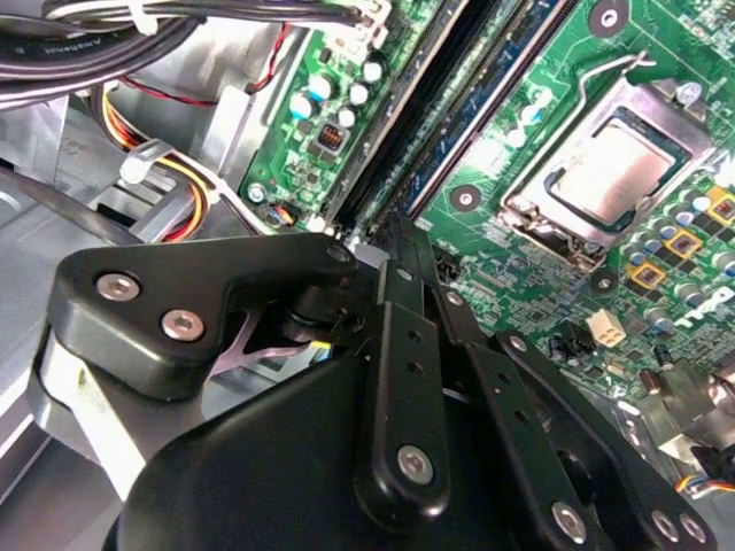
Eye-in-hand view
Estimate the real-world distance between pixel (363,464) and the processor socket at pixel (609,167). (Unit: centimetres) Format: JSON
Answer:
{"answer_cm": 14.9}
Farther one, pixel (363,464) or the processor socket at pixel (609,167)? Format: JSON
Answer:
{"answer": "processor socket at pixel (609,167)"}
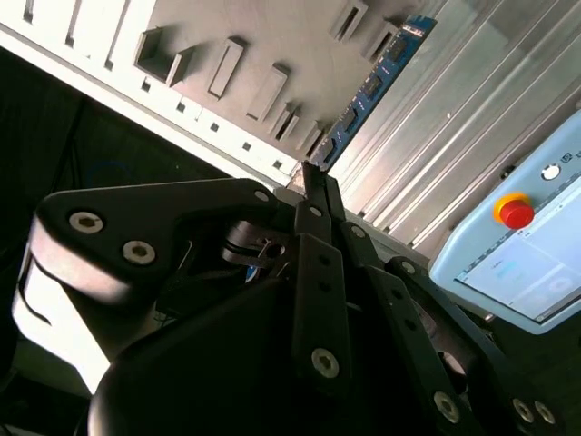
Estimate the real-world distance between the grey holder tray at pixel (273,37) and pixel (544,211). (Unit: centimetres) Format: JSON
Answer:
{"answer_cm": 33.1}
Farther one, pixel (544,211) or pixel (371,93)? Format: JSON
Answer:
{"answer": "pixel (544,211)"}
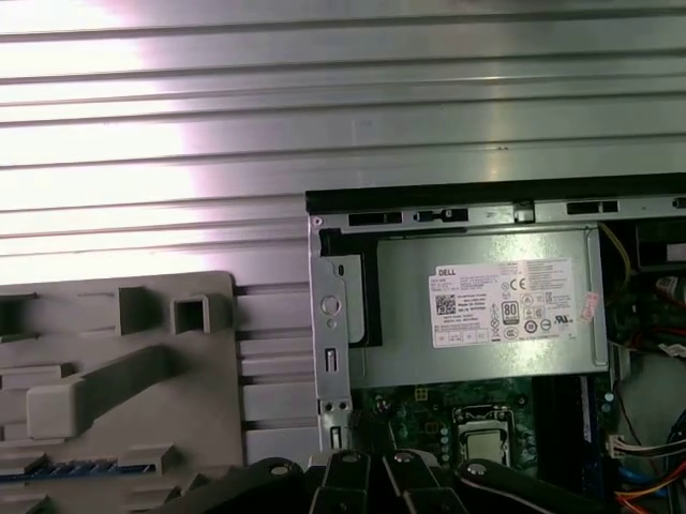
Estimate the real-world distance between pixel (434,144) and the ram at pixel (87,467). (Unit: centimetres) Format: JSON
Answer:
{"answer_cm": 40.7}
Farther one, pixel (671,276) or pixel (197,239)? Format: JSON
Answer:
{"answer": "pixel (197,239)"}
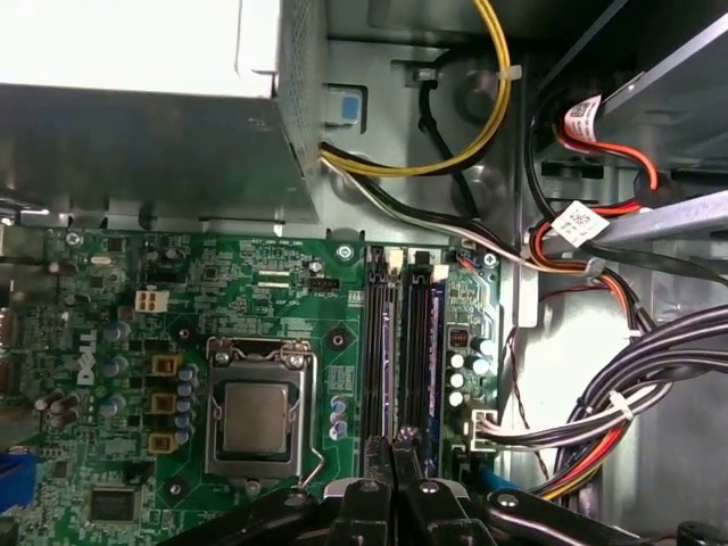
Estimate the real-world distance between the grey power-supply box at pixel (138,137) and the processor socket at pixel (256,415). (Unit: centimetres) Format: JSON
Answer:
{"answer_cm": 14.5}
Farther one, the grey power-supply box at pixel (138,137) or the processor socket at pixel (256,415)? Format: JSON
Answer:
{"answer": "processor socket"}
